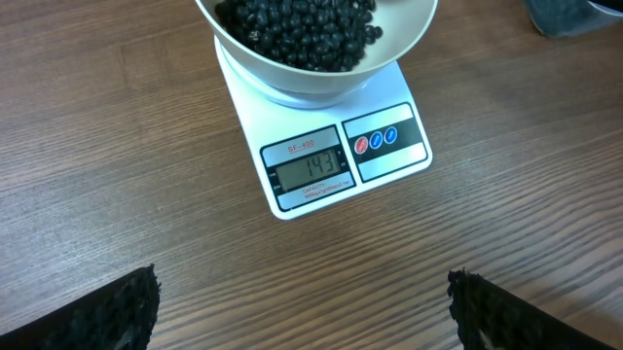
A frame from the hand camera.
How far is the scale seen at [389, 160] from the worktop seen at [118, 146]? 0.228 meters
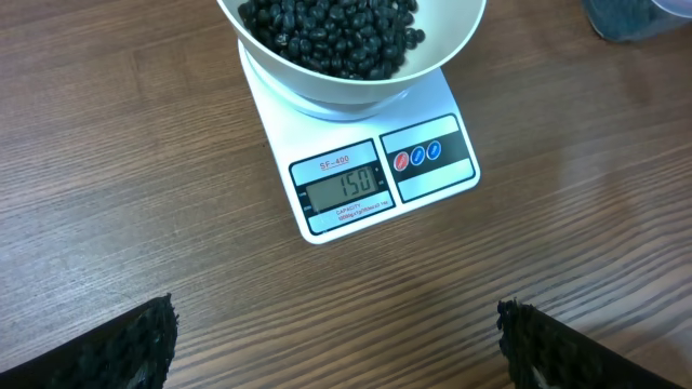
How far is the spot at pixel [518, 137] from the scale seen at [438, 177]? 0.099 meters
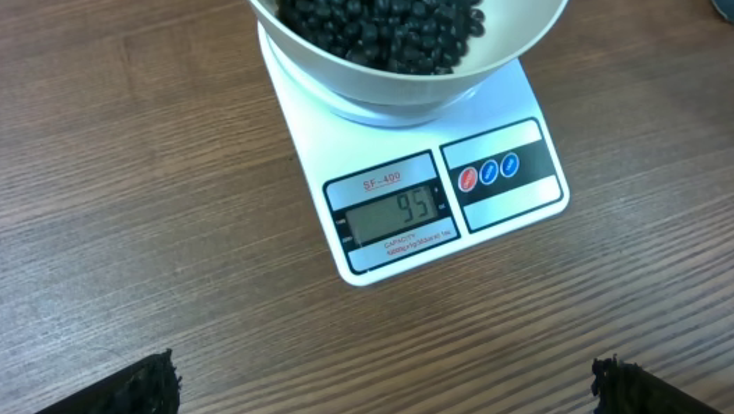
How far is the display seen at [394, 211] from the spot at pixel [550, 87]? 0.150 meters
